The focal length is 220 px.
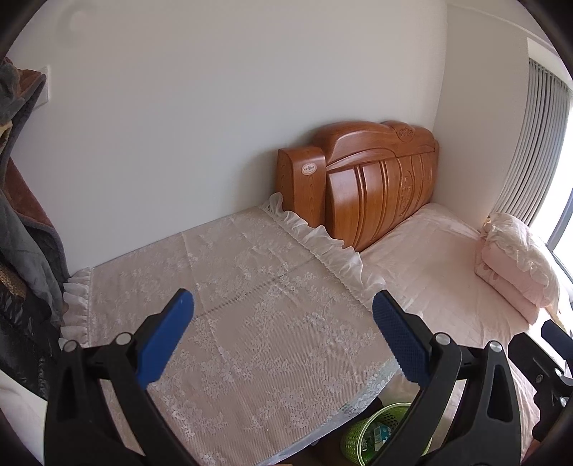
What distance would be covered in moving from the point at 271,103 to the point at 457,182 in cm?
161.2

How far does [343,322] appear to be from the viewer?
1.323ft

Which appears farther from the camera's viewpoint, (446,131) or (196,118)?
(446,131)

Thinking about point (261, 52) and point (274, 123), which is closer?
point (261, 52)

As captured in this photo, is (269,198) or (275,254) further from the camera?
(269,198)

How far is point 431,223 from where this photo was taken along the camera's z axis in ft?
4.155

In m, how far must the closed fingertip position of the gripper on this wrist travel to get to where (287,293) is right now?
0.339

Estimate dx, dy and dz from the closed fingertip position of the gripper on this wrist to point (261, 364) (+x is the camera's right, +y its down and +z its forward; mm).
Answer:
(-36, 190, 200)

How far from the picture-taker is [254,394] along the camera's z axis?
0.287m

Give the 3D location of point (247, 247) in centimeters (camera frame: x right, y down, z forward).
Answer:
(-9.0, 3.5, 56.2)

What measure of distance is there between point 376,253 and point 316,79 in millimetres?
818

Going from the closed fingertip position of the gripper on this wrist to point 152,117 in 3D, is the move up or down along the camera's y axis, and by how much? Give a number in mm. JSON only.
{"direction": "up", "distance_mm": 308}

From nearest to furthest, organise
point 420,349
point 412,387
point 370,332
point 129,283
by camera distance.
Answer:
point 420,349, point 370,332, point 129,283, point 412,387

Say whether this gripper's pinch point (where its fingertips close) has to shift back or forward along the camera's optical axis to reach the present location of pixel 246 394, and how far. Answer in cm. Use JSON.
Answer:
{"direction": "forward", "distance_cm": 15.5}

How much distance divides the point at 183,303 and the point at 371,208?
0.898 meters

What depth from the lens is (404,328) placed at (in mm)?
77

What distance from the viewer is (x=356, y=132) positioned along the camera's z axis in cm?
71.1

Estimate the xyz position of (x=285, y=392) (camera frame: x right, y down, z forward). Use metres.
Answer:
(0.005, 0.259, 0.292)

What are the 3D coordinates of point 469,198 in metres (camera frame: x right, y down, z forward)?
(1.480, -0.275, 1.267)

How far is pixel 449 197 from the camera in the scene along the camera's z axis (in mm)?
1416

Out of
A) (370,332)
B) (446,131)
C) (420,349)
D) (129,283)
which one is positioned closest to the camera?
(420,349)

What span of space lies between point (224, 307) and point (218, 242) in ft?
0.683

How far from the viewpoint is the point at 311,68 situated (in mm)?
557

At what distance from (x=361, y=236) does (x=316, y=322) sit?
23.92 inches

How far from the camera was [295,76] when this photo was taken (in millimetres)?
548

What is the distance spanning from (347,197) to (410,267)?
536 mm

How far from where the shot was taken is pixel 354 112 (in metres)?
0.760
